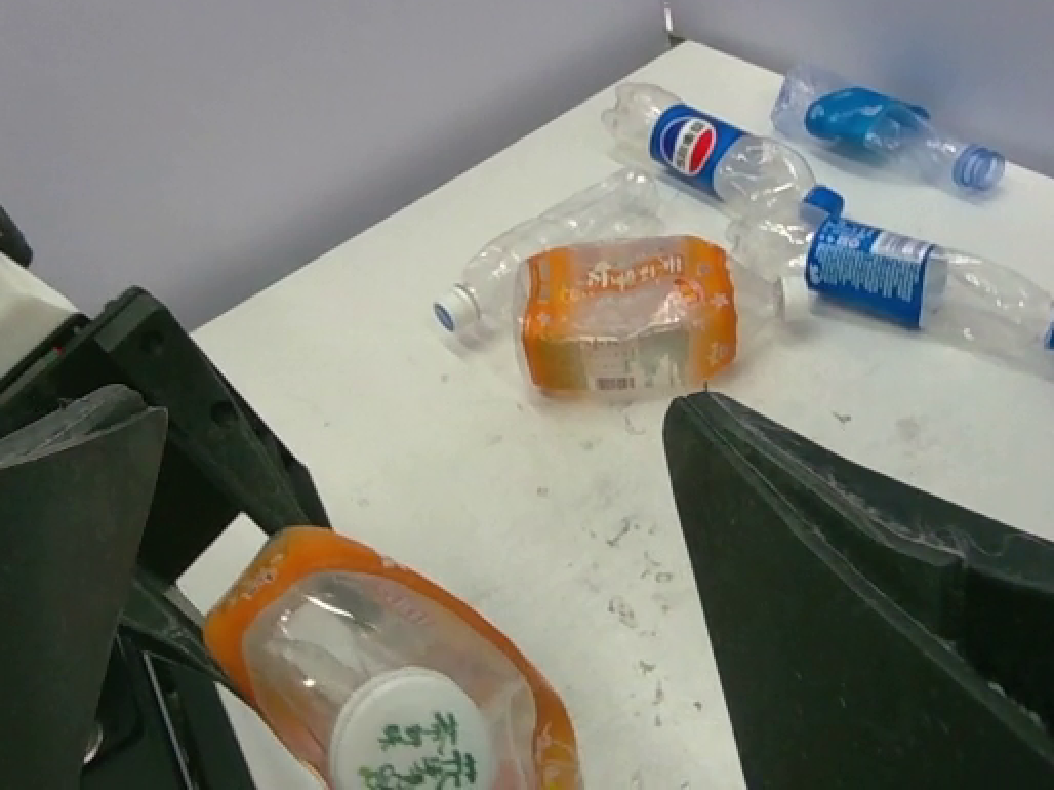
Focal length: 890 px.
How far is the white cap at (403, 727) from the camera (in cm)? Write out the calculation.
True span: about 3.1 cm
Endpoints: (334, 729), (486, 726)
Span in pixels = sqrt((486 - 334)^2 + (729 - 726)^2) = 152 px
Depth = focal length * true span / span in pixels = 890 * 3.1 / 152 = 18.2 cm
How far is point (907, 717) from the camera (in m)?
0.077
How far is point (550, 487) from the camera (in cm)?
59.0
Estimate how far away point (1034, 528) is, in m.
0.481
